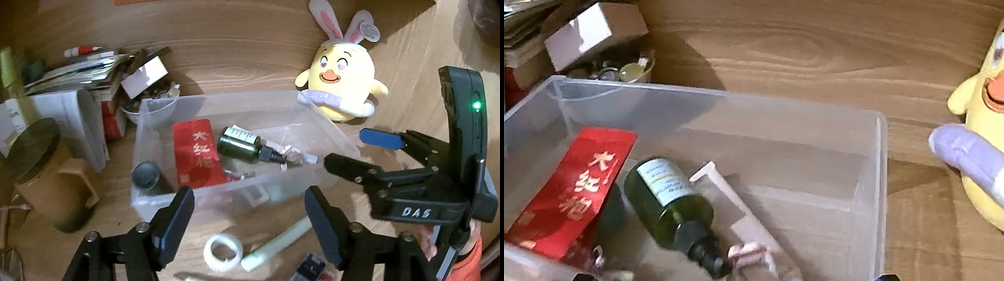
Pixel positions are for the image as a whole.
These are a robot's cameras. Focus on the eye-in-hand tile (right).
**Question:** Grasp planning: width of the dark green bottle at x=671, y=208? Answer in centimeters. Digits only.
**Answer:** 4.0

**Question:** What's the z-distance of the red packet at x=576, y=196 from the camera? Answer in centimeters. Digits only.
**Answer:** 25.0

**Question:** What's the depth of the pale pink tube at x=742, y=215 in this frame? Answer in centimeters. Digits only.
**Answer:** 25.4

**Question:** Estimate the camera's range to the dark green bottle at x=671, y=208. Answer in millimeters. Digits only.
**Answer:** 222

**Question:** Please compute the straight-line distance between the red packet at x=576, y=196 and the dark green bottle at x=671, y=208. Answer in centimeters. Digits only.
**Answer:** 7.5

